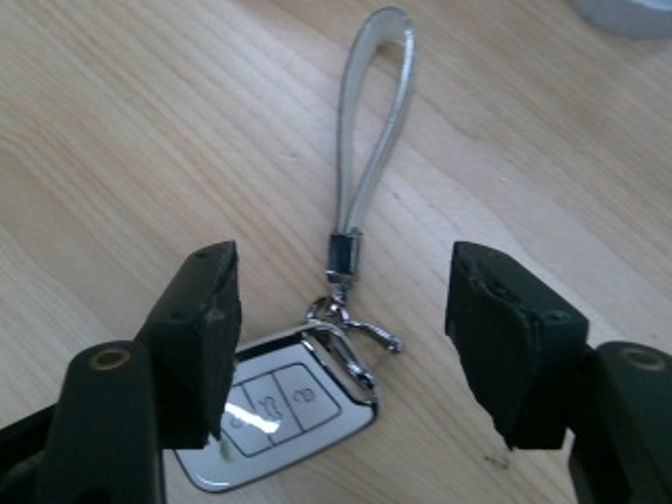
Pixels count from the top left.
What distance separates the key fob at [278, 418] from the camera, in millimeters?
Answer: 136 millimeters or so.
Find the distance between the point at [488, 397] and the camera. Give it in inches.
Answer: About 3.3 inches.
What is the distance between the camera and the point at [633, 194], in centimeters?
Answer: Approximately 16.0 centimeters.
